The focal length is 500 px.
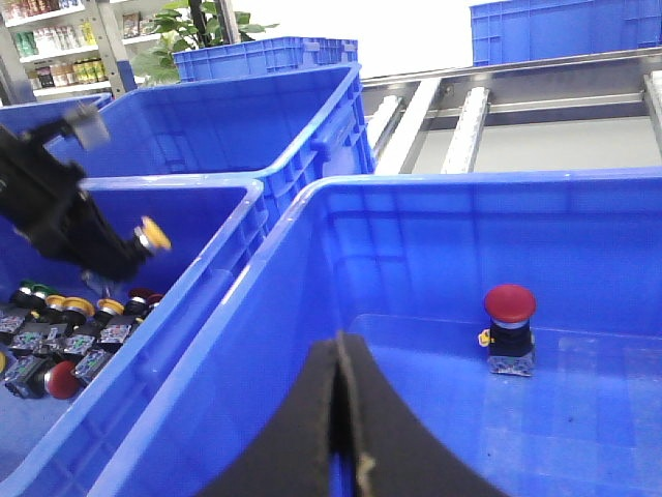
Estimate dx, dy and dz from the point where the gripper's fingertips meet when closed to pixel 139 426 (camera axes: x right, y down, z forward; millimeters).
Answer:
(-102, 65, 146)

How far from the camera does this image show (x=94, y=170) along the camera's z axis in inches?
29.38

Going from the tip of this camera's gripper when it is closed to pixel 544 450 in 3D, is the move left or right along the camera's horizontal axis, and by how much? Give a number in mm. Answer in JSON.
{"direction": "right", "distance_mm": 148}

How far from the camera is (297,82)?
2.375 ft

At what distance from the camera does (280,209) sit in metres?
0.49

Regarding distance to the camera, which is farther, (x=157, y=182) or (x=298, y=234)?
(x=157, y=182)

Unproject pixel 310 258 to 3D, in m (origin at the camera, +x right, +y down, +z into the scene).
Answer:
(-0.020, 0.017, 0.421)

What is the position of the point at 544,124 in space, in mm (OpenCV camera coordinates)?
(370, -199, 902)

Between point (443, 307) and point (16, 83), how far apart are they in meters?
1.18

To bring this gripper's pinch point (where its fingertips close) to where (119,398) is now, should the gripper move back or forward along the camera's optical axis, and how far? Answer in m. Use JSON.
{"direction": "forward", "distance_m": 0.186}

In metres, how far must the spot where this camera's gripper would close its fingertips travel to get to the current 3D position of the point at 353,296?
0.38

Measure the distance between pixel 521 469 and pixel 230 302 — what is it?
23.4 centimetres

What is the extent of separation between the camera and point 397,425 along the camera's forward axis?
0.08 m

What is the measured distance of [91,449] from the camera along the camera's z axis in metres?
0.29

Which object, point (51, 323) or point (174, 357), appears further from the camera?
point (51, 323)

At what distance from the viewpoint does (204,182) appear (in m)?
0.48

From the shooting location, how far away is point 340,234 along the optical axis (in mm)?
454

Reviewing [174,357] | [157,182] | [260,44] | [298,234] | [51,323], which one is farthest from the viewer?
[260,44]

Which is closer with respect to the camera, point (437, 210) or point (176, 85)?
point (437, 210)

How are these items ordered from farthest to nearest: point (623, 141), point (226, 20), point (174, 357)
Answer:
point (226, 20) → point (623, 141) → point (174, 357)

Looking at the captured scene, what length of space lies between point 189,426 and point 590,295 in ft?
1.04

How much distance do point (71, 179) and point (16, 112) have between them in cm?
61.5

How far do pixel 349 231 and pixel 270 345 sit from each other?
0.441 ft

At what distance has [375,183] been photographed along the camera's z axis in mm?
413

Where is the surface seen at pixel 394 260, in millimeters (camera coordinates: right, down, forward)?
(53, 20, 454)

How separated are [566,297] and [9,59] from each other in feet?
4.18

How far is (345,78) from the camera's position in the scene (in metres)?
0.64
